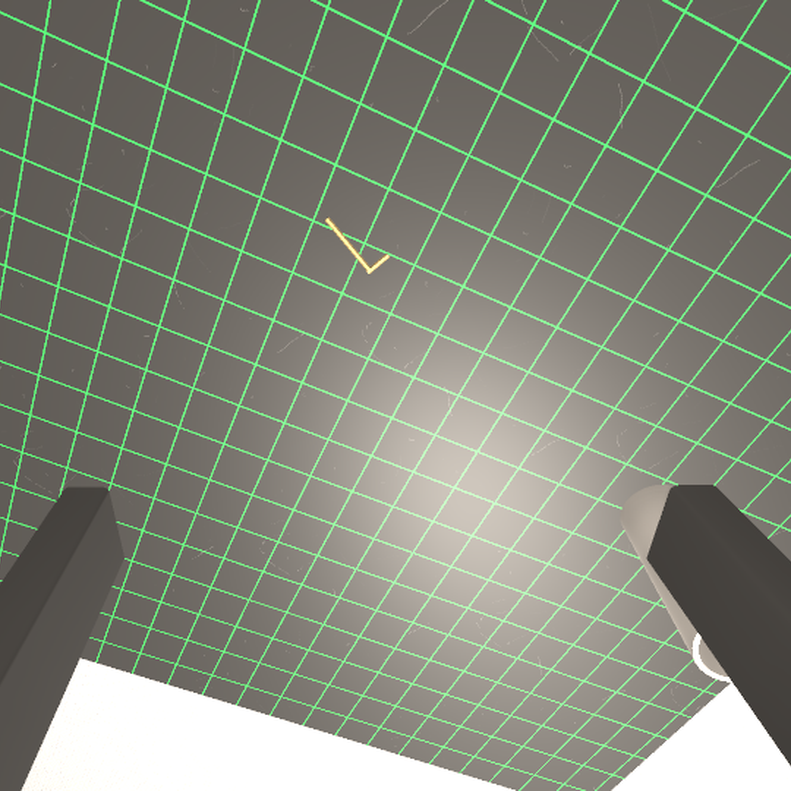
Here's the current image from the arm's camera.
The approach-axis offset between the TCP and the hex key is 24.0 centimeters.
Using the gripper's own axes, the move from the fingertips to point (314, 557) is 1.9 centimeters left, 23.3 centimeters down and 23.5 centimeters forward.
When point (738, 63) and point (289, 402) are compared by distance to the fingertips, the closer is point (289, 402).
